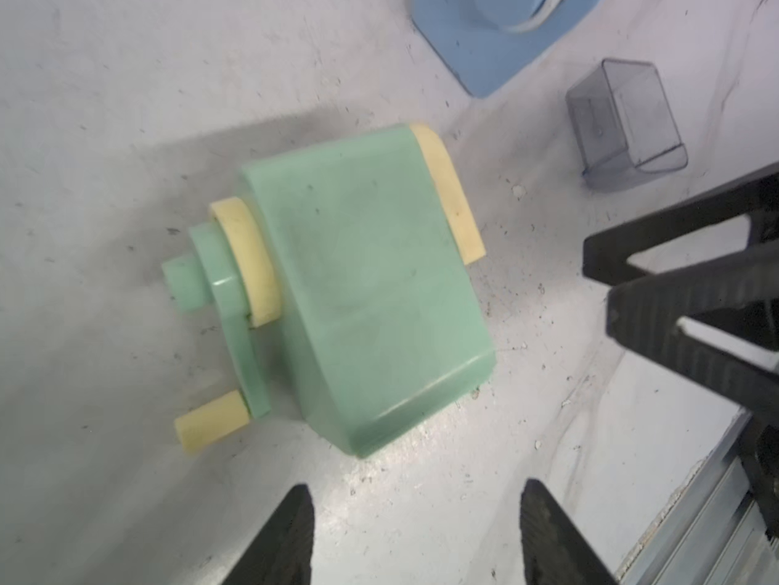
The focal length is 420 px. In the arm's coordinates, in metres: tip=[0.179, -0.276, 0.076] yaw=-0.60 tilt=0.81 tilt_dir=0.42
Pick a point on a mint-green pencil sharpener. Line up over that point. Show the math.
Mint-green pencil sharpener: at (363, 288)
Where the gripper would land: (319, 447)
Gap right in the picture: about -0.008 m (measured in the arm's xy plane; from this camera angle, the point appears right of the landing spot)
Gap up in the picture: about 0.045 m
Picture right, in the arm's axes = (cos(yaw), sin(yaw)) = (cos(-0.60), sin(-0.60)) = (0.825, -0.565)
Picture up, in the arm's axes = (-sin(yaw), cos(yaw)) = (0.565, 0.825)
Move = gap right * picture right + gap up * picture up = -0.008 * (0.825, -0.565) + 0.045 * (0.565, 0.825) = (0.019, 0.042) m
Goal = tip + move = (0.179, -0.276) + (0.019, 0.042) = (0.198, -0.234) m
Distance to move = sqrt(0.019^2 + 0.042^2) = 0.046 m
Lined up before the move (within 0.02 m)? 0.046 >= 0.02, so no
